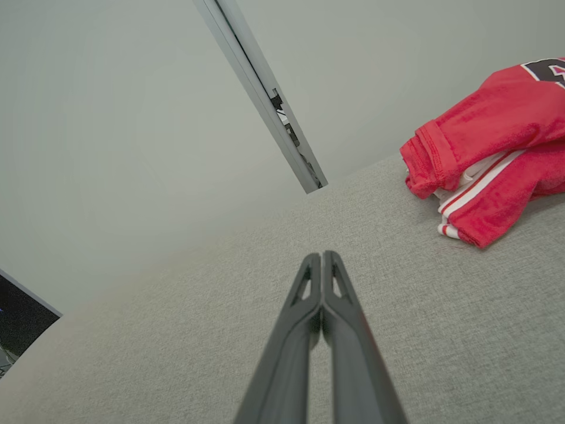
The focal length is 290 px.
Q: ok so point (223, 154) and the garment located at (537, 146), which one is further away from the camera in this shot
A: Point (223, 154)
Q: What's the depth to point (362, 138)?
A: About 66.5cm
Q: I want to know how far point (246, 147) is from the camera.
A: About 70.8cm
Q: Tell me the distance between the camera and point (446, 78).
A: About 57.1cm
